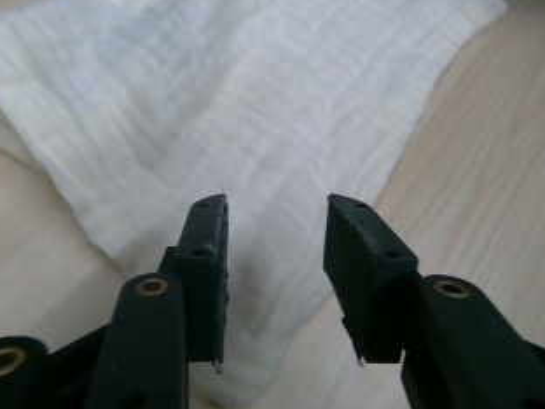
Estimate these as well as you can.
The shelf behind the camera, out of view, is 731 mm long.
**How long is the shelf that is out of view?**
The shelf is 731 mm long.

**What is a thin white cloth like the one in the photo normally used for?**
It is normally used for wiping or drying things.

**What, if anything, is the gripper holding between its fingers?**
Nothing

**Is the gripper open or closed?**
It is open

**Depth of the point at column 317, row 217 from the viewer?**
15.6 cm.

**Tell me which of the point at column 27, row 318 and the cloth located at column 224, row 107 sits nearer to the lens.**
The point at column 27, row 318.

